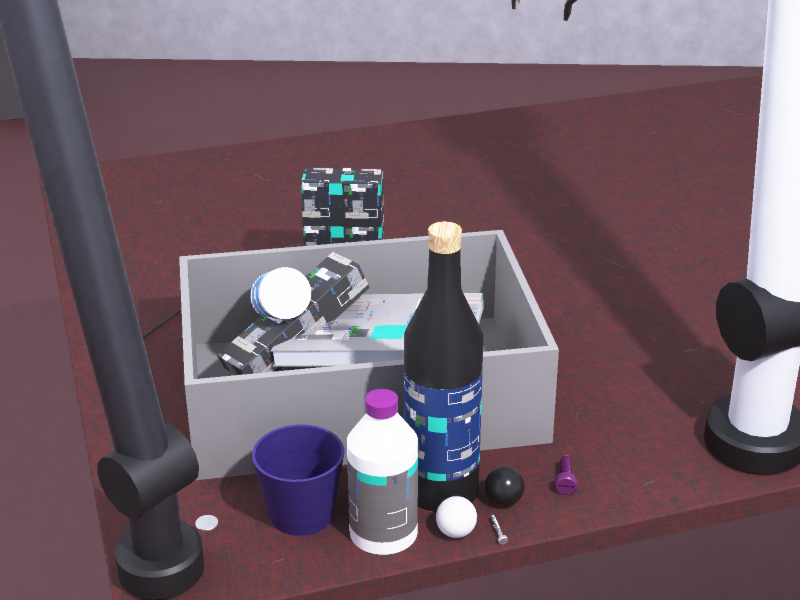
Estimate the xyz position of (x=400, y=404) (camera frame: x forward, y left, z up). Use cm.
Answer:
(138.5, -0.1, -10.7)

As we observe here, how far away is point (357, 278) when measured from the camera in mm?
1501

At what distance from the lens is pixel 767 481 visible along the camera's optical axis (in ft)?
4.549

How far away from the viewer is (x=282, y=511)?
130.1 centimetres

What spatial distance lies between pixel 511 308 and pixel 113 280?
56.4 centimetres

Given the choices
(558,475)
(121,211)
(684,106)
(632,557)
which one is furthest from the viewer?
(632,557)

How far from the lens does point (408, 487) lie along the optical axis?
126.7cm

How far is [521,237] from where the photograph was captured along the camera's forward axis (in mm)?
1831

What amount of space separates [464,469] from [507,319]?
292mm

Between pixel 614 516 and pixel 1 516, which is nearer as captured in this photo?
pixel 614 516

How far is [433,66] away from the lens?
463.8cm

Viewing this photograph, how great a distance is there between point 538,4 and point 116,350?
362.9 cm

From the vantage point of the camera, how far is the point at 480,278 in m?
1.620

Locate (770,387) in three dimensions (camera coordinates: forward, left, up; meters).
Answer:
(1.361, -0.374, -0.088)

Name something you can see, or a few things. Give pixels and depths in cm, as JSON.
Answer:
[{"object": "ball", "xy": [456, 517], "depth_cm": 129.2}, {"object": "bottle", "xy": [444, 377], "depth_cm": 126.3}]

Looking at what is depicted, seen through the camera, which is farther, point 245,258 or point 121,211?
point 121,211

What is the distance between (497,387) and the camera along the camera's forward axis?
4.572 feet

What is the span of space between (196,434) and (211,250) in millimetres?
488
